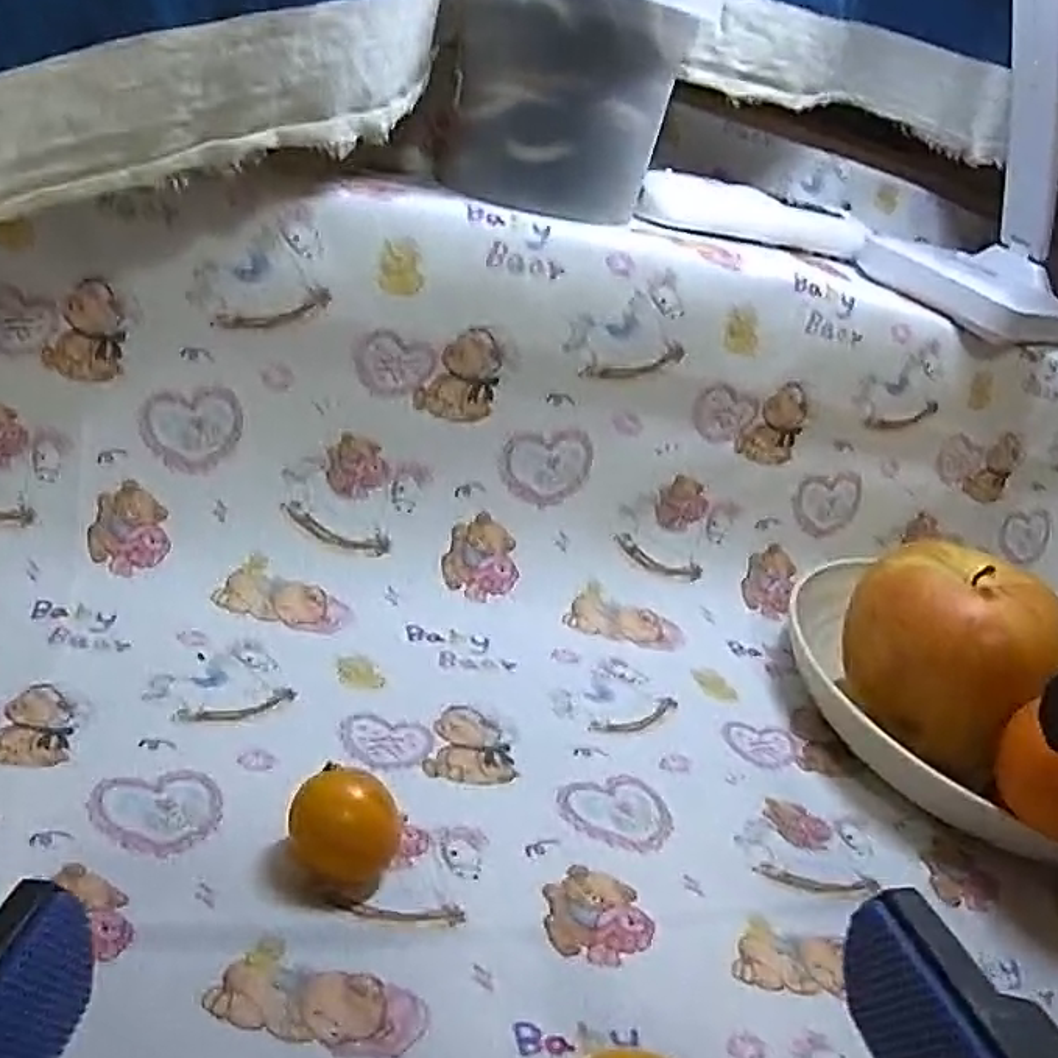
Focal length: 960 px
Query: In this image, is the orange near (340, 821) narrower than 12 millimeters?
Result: no
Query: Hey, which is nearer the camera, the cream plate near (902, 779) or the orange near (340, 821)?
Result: The orange is closer.
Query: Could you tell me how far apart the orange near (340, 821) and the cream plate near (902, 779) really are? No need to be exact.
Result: About 7 inches, straight-line.
